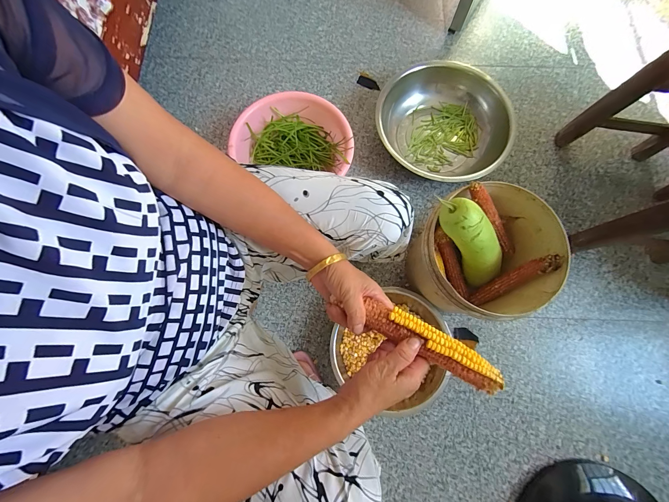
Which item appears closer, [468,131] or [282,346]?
[282,346]

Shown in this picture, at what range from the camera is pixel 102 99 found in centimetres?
21.3

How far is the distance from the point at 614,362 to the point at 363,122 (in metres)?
0.94

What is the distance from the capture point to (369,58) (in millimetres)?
991

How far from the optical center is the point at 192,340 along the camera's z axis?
0.34 m

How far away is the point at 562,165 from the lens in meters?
0.90

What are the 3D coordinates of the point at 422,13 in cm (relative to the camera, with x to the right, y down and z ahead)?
(30.7, -82.8, 102.9)

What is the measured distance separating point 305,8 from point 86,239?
118.5cm

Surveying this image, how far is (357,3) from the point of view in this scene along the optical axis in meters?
1.04

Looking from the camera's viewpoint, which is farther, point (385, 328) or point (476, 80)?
point (476, 80)

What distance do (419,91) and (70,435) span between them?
1.03 m

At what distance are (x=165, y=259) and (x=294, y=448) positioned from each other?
0.752ft

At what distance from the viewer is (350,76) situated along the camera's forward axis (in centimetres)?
96.1

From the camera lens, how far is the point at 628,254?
81.8 cm

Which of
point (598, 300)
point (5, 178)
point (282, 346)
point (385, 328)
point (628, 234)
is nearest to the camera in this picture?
point (5, 178)

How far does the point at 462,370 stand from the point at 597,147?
39.10 inches

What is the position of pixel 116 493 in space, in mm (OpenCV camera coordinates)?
(-175, 195, 237)

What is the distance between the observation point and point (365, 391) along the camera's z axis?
30.8 cm

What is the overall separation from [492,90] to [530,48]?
36.4cm

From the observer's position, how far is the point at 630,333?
770 mm

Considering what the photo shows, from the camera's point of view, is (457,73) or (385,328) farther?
(457,73)

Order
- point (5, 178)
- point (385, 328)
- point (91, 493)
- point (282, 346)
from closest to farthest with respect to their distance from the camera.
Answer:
point (5, 178)
point (91, 493)
point (385, 328)
point (282, 346)

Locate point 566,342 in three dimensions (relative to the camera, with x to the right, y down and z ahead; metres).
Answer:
(0.602, 0.236, 0.763)
